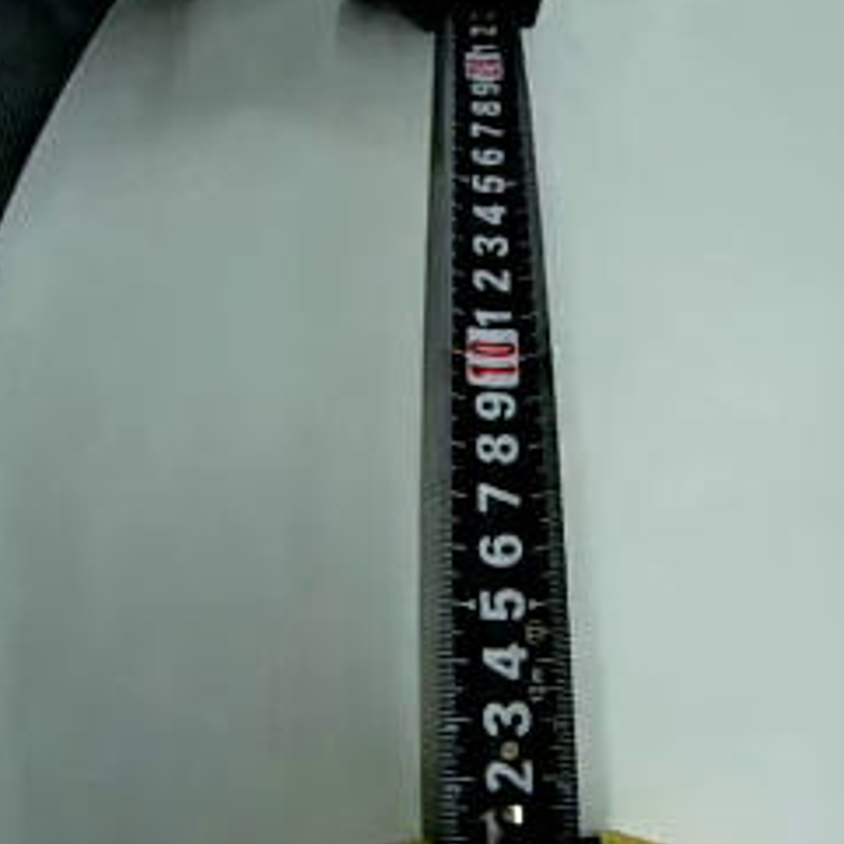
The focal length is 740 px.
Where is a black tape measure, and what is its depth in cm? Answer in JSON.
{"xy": [502, 705], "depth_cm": 11.3}
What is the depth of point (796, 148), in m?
0.180
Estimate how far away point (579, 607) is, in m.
0.141
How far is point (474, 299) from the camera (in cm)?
14.1
